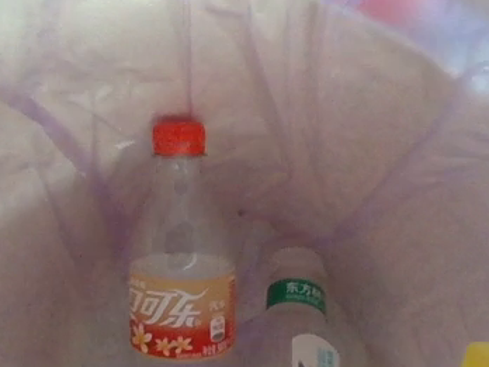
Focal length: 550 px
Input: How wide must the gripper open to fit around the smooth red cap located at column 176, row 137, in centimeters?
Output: 1.9
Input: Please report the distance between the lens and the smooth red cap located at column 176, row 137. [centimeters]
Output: 29.4
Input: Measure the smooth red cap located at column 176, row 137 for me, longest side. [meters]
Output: 0.027
